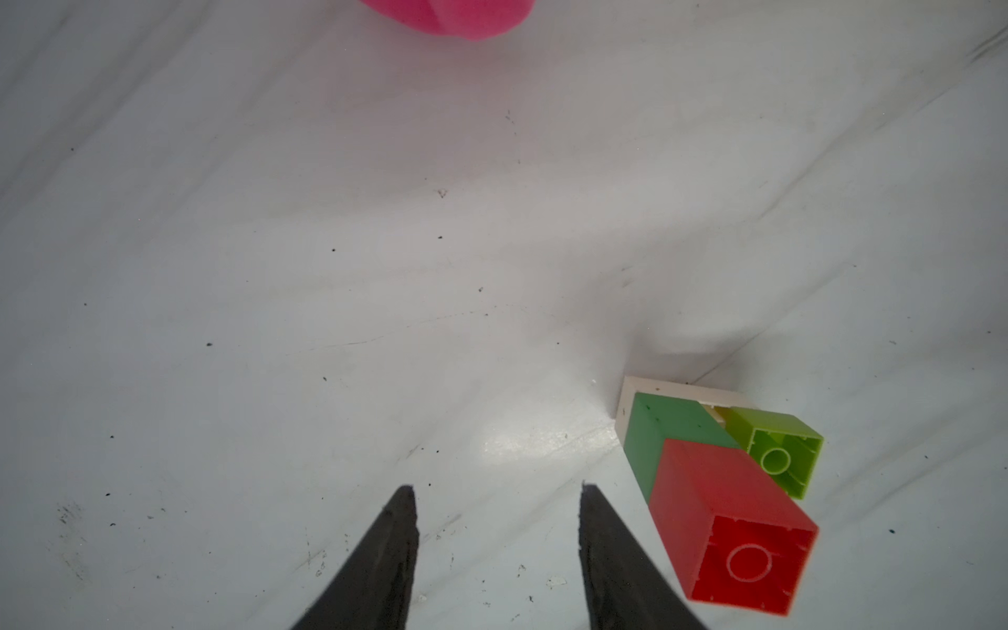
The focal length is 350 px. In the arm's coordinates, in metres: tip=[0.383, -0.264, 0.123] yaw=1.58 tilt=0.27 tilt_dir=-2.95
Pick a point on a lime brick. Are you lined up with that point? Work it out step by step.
Lime brick: pixel (780, 452)
Going straight down, the gripper lands at: (509, 360)
Offset right in the picture ≈ 0.126 m
Offset up in the picture ≈ -0.026 m
Picture right, in the arm's axes = (cos(yaw), sin(yaw)) = (cos(1.58), sin(1.58)) = (-0.009, 1.000)
Picture up, in the arm's axes = (-sin(yaw), cos(yaw)) = (-1.000, -0.009)
Move = offset right × picture right + offset up × picture up = 0.126 × (-0.009, 1.000) + (-0.026) × (-1.000, -0.009) = (0.025, 0.126) m
Goal = tip + move = (0.383, -0.264) + (0.025, 0.126) = (0.408, -0.138) m
Distance to move = √(0.025² + 0.126²) = 0.128 m
Lined up (within 0.02 m)? 0.128 ≥ 0.02, so no
